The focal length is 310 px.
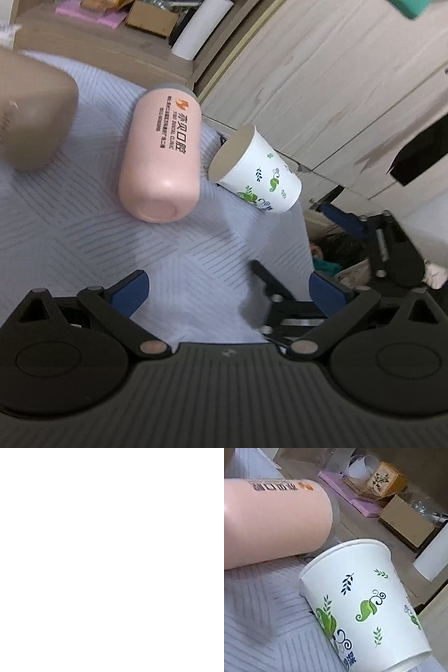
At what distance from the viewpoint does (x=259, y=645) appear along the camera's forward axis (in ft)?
0.600

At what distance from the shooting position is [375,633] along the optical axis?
17.7 centimetres

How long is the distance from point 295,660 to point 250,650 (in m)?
0.030

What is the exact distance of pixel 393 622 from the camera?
182mm

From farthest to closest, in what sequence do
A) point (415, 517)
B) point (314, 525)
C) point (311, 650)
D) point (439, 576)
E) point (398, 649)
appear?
1. point (415, 517)
2. point (439, 576)
3. point (314, 525)
4. point (311, 650)
5. point (398, 649)

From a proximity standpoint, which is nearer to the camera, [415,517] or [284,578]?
[284,578]

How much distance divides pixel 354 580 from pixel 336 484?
22.76 inches

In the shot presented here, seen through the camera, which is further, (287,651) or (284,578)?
(284,578)

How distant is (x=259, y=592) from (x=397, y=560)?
43.6 centimetres

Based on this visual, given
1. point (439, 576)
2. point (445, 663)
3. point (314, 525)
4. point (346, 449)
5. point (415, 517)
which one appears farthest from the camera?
point (346, 449)

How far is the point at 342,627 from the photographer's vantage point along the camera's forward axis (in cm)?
18.5

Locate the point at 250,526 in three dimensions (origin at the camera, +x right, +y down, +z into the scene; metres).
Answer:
(-0.053, -0.022, 0.192)

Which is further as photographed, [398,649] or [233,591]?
[233,591]

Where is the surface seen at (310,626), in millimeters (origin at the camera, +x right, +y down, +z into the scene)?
(-18, 47, 220)

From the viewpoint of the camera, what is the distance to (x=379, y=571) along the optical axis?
200mm

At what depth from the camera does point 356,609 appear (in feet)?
0.604

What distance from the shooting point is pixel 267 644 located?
0.612 feet

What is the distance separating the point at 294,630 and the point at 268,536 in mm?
66

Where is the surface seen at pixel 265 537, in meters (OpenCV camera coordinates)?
(-0.046, -0.016, 0.203)

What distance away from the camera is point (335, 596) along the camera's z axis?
0.625ft

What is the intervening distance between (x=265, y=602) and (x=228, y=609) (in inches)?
1.16

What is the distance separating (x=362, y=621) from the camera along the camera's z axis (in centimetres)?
18.1

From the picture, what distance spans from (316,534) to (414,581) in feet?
1.262
